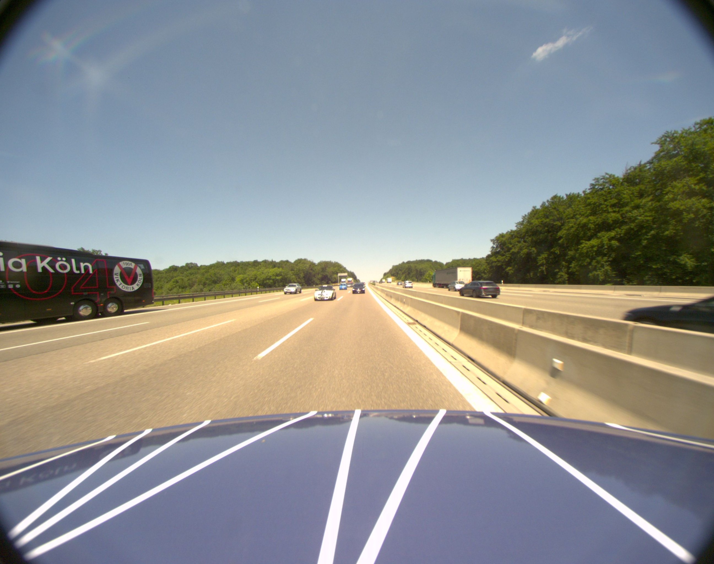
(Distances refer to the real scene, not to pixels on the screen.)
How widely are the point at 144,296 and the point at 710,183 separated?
61987 mm

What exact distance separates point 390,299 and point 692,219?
42.3m

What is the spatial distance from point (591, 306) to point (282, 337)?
17.4 meters

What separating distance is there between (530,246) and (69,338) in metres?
76.4

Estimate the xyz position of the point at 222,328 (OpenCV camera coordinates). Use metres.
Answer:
(-5.40, 1.73, 9.98)

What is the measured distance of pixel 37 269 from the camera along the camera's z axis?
11.0 metres

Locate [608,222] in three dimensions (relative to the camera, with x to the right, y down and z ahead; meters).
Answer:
(41.02, -10.20, 41.05)

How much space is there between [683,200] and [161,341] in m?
53.1

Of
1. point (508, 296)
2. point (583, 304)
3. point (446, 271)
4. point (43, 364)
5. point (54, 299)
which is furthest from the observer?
point (446, 271)

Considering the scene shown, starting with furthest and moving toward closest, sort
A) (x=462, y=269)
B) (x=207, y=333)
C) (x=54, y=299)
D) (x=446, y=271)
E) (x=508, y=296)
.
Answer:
(x=446, y=271) > (x=462, y=269) > (x=508, y=296) > (x=54, y=299) > (x=207, y=333)

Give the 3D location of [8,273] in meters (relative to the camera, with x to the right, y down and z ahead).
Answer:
(-14.13, -0.44, 10.11)

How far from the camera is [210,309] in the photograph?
17876mm

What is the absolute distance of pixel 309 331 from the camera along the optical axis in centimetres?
883

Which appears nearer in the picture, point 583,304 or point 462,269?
point 583,304

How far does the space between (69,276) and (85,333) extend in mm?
4847

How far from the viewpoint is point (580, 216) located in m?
44.9

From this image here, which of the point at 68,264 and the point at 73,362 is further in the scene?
the point at 68,264

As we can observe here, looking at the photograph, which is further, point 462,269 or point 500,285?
point 462,269

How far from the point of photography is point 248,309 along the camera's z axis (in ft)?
55.0

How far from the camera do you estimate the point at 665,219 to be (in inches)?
1292

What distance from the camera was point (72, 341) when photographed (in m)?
8.16

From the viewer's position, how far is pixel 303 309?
16622 millimetres

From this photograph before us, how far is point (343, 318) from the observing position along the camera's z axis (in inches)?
462
